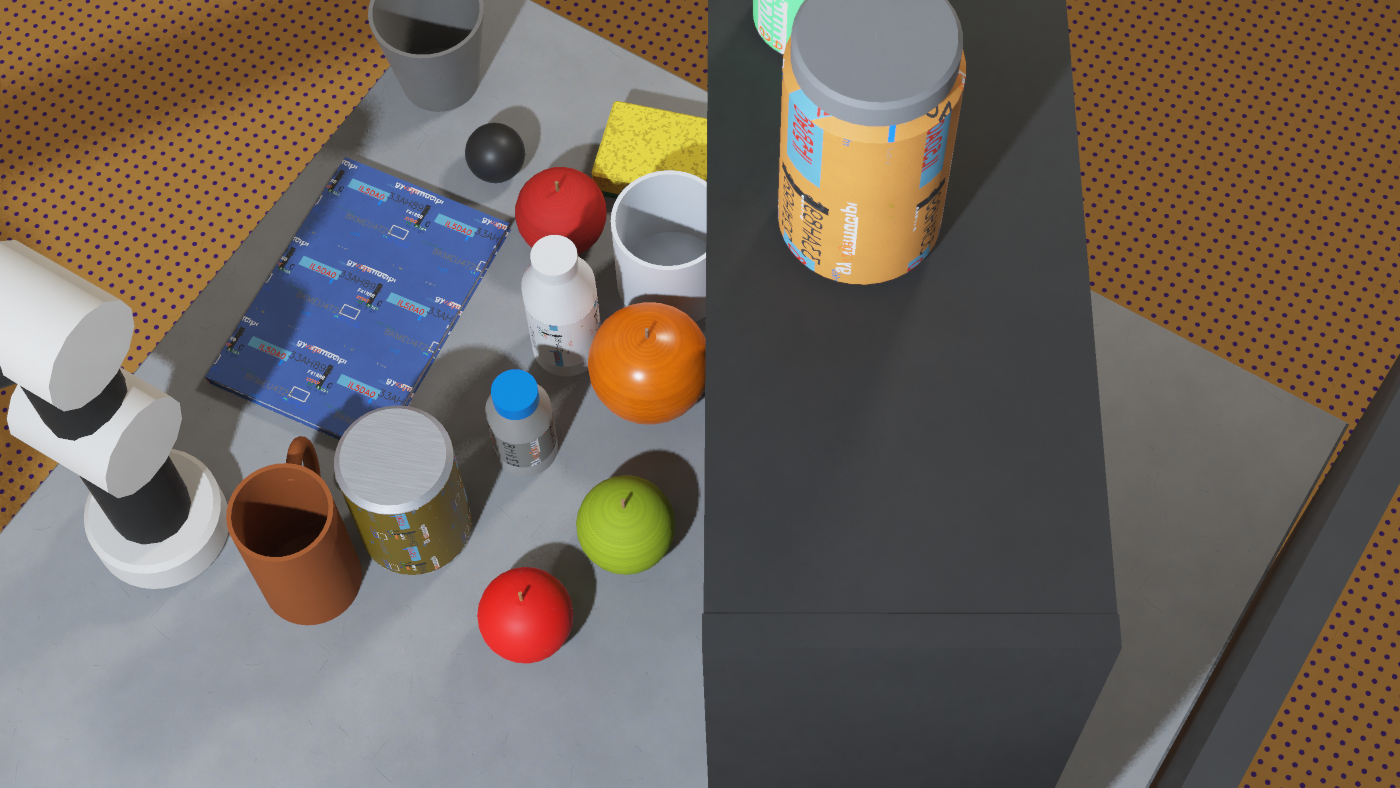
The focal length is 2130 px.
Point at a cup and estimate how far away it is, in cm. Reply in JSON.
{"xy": [431, 34], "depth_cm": 156.8}
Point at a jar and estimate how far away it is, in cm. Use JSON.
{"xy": [868, 133], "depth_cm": 79.6}
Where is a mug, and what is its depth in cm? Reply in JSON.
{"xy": [662, 237], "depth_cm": 150.6}
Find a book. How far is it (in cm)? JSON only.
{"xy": [358, 301], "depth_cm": 148.0}
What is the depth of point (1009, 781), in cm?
99.2
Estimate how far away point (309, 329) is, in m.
1.47
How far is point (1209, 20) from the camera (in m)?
2.59
